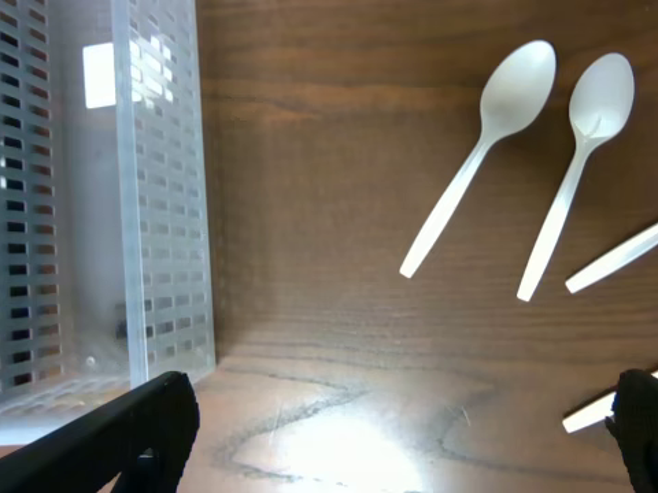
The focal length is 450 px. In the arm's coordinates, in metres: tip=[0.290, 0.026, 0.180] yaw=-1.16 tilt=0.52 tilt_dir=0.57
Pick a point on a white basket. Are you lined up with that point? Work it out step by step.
White basket: pixel (88, 280)
Where the gripper would land: (423, 323)
Error right in the image ≈ -0.228 m
Error up in the image ≈ 0.026 m
Image right, in the arm's axes = (cos(yaw), sin(yaw)) = (cos(-1.16), sin(-1.16)) = (0.399, -0.917)
Image up, in the arm's axes = (-sin(yaw), cos(yaw)) = (0.917, 0.399)
Move = error right · image right + error up · image up = -0.228 · (0.399, -0.917) + 0.026 · (0.917, 0.399) = (-0.067, 0.219) m
Goal = tip + move = (0.290, 0.026) + (-0.067, 0.219) = (0.223, 0.245) m
Distance to move = √((-0.067)² + 0.219²) = 0.229 m
Lined up (within 0.02 m)? 0.229 ≥ 0.02, so no
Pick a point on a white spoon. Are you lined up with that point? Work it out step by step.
White spoon: pixel (520, 81)
Where the gripper would land: (423, 323)
Error right in the image ≈ 0.061 m
Error up in the image ≈ 0.151 m
Image right, in the arm's axes = (cos(yaw), sin(yaw)) = (cos(-1.16), sin(-1.16)) = (0.399, -0.917)
Image up, in the arm's axes = (-sin(yaw), cos(yaw)) = (0.917, 0.399)
Move = error right · image right + error up · image up = 0.061 · (0.399, -0.917) + 0.151 · (0.917, 0.399) = (0.163, 0.004) m
Goal = tip + move = (0.290, 0.026) + (0.163, 0.004) = (0.453, 0.030) m
Distance to move = √(0.163² + 0.004²) = 0.163 m
Lined up (within 0.02 m)? 0.163 ≥ 0.02, so no
